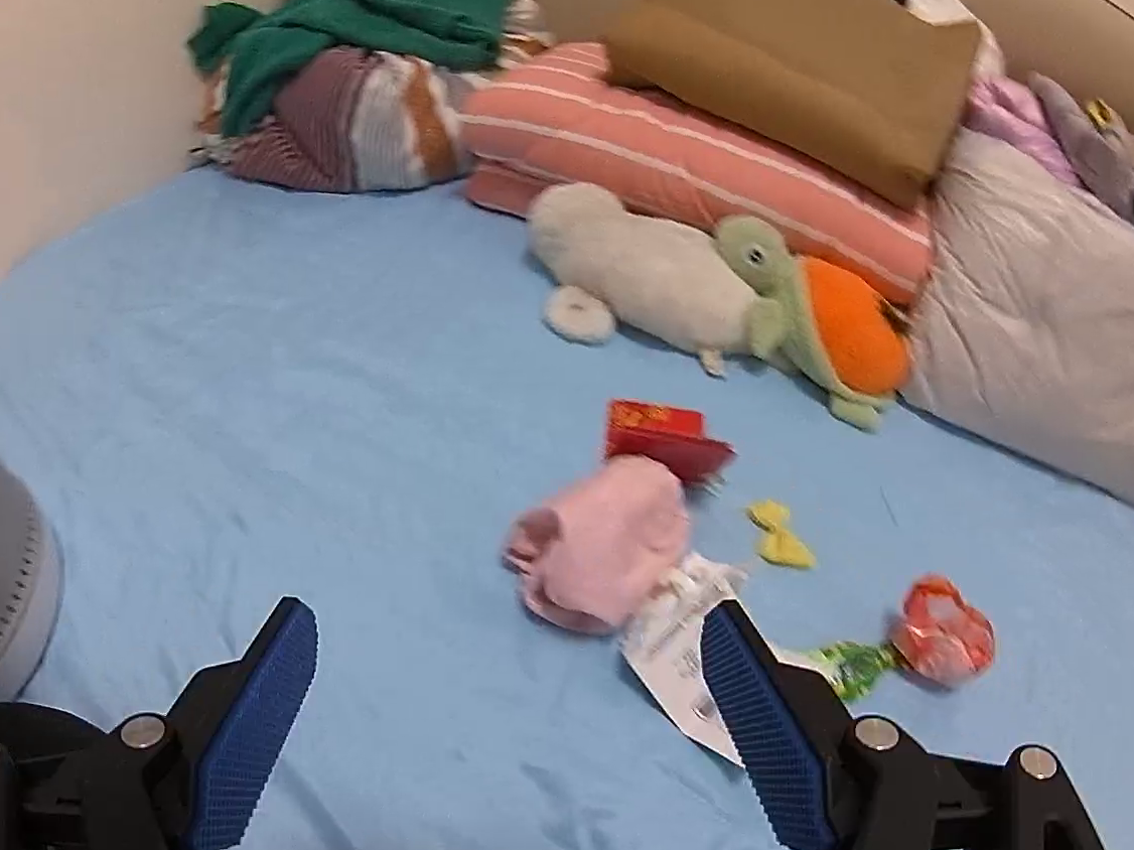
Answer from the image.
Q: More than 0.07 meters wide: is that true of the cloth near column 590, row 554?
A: yes
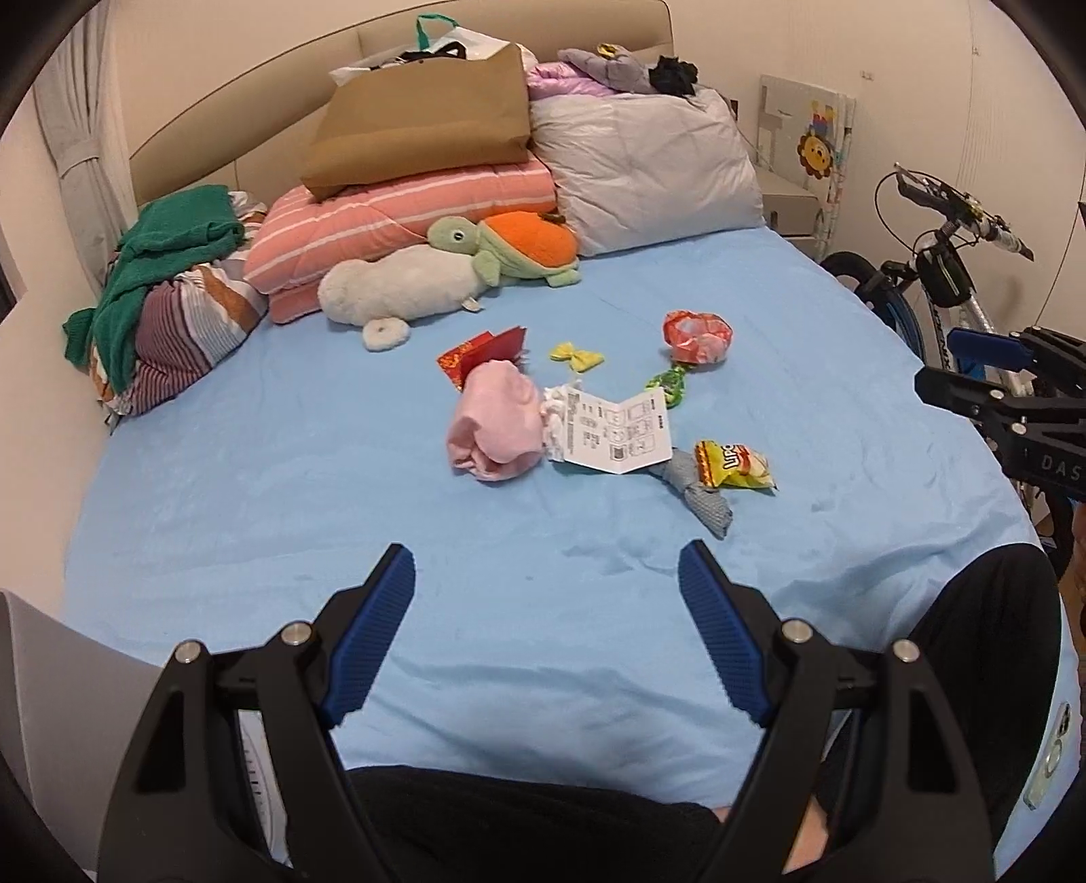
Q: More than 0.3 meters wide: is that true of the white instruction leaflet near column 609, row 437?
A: no
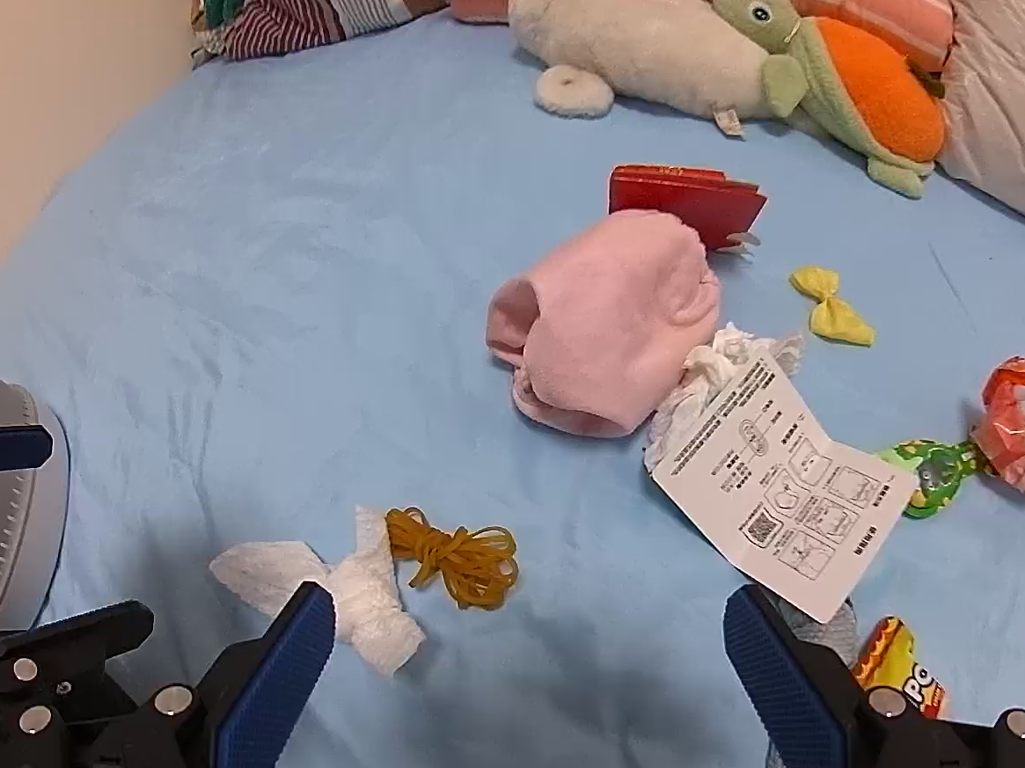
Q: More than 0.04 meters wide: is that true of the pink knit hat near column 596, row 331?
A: yes
